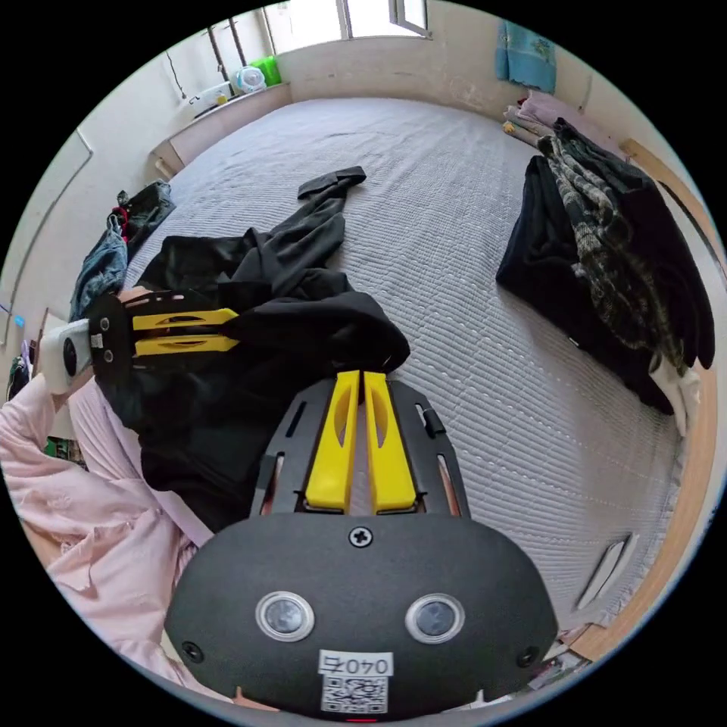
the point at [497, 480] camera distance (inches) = 7.7
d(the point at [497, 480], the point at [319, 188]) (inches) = 21.8
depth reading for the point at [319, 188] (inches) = 12.7
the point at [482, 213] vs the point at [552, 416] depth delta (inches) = 3.4
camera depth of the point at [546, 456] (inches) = 7.7
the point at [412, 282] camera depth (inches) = 10.4
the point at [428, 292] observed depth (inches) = 10.2
